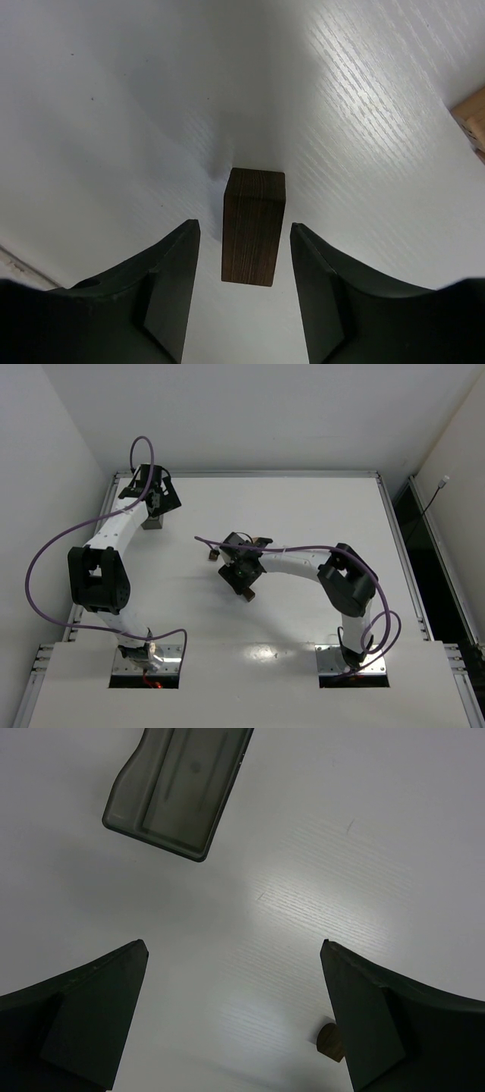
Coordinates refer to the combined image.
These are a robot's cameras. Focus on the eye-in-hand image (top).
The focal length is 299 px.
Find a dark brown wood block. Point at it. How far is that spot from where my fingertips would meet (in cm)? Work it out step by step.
Where the fingertips would meet: at (242, 229), depth ≈ 14.9 cm
Dark brown wood block: at (254, 226), depth ≈ 14.4 cm
Ahead = object depth - fingertip depth = 14.4 - 14.9 = -0.5 cm
Right of the fingertips ≈ 0.6 cm
Down from the fingertips ≈ -0.2 cm
Straight-line distance = sqrt(ahead^2 + right^2 + down^2) = sqrt((-0.5)^2 + 0.6^2 + (-0.2)^2) = 0.8 cm
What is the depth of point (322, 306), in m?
0.084
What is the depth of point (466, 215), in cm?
16.7
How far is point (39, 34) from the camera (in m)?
0.138
